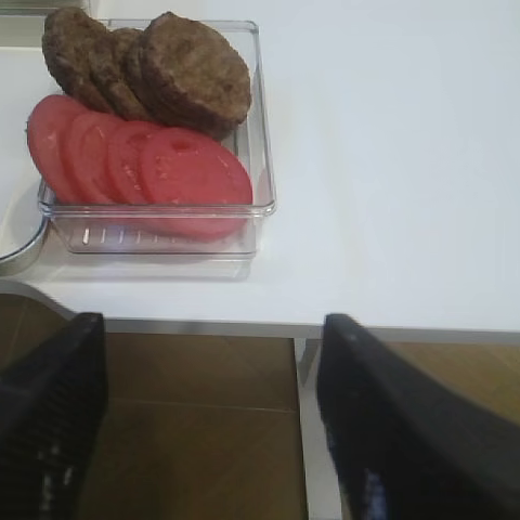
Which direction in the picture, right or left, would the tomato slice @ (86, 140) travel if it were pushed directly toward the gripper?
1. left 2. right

2

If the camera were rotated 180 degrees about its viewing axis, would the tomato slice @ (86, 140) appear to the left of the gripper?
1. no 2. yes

1

